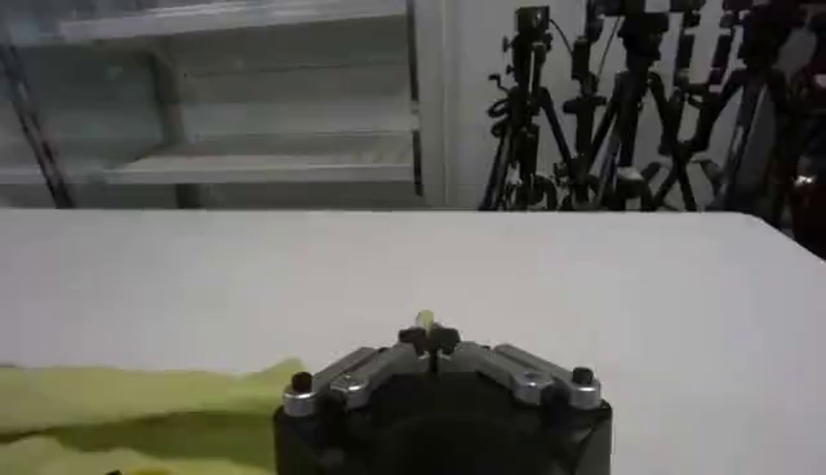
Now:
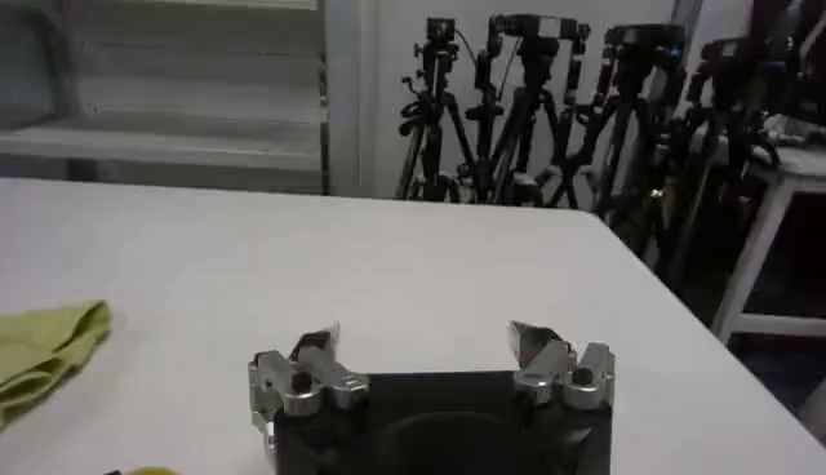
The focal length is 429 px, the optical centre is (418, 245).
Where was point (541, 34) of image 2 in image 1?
[647, 10]
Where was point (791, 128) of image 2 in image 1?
out of view
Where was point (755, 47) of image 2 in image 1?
out of view
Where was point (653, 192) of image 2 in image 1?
[799, 179]
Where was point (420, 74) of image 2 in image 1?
[510, 69]
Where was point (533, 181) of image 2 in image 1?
[639, 175]
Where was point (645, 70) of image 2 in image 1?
[781, 36]
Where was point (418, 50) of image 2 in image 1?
[508, 45]
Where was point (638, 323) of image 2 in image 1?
out of view
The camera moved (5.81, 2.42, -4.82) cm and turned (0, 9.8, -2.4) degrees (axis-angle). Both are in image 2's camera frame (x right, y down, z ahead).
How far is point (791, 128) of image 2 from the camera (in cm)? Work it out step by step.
Same point in image 1: out of view, so can't triangulate
Depth by eye ≈ 135.7 cm
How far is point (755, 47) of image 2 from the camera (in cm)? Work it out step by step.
Same point in image 1: out of view, so can't triangulate
Depth by eye ≈ 104.8 cm
